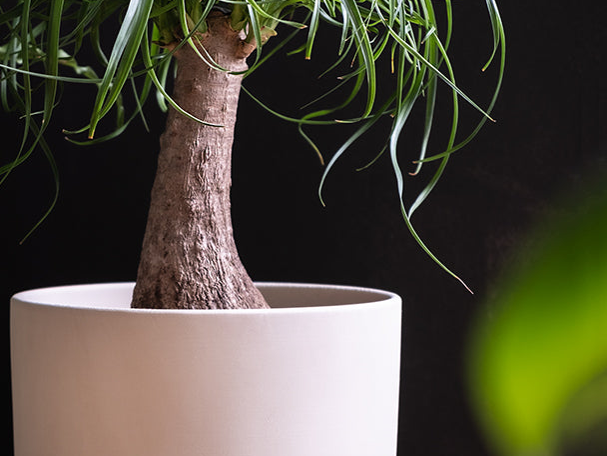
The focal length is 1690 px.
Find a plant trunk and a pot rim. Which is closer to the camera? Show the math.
Plant trunk: at (198, 184), depth: about 78.6 cm
Pot rim: at (266, 288), depth: about 86.9 cm
Comparison: 78.6 < 86.9
Answer: plant trunk
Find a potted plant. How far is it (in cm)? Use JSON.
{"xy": [206, 357], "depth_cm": 72.3}
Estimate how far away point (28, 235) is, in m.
0.945
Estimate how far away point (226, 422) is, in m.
0.725
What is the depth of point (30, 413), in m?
0.764
